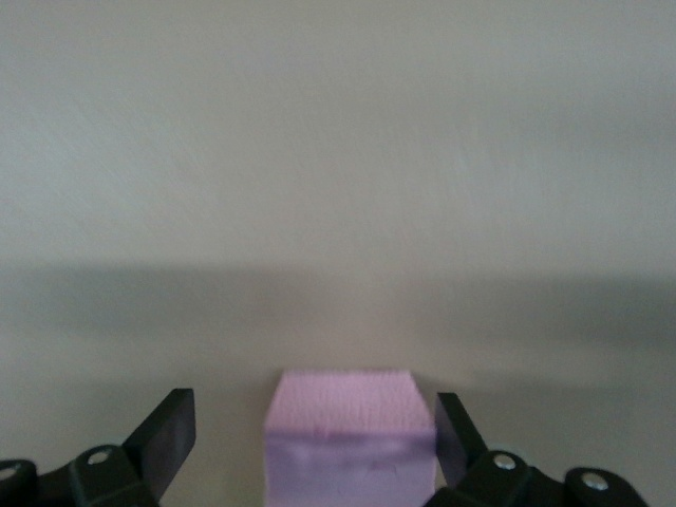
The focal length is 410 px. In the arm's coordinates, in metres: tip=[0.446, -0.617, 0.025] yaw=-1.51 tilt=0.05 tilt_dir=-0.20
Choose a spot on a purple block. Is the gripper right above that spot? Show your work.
Purple block: pixel (351, 433)
Where the gripper would land: (315, 412)
Error right in the picture ≈ 0.013 m
Error up in the picture ≈ -0.001 m
Picture right, in the arm's axes = (cos(yaw), sin(yaw)) = (cos(-1.51), sin(-1.51)) = (0.061, -0.998)
Picture up, in the arm's axes = (-sin(yaw), cos(yaw)) = (0.998, 0.061)
Move = error right · picture right + error up · picture up = 0.013 · (0.061, -0.998) + (-0.001) · (0.998, 0.061) = (0.000, -0.013) m
Target = tip + move = (0.446, -0.617) + (0.000, -0.013) = (0.446, -0.630) m
Length of the move = √(0.000² + (-0.013)²) = 0.013 m
Lined up (within 0.02 m)? 0.013 < 0.02, so yes
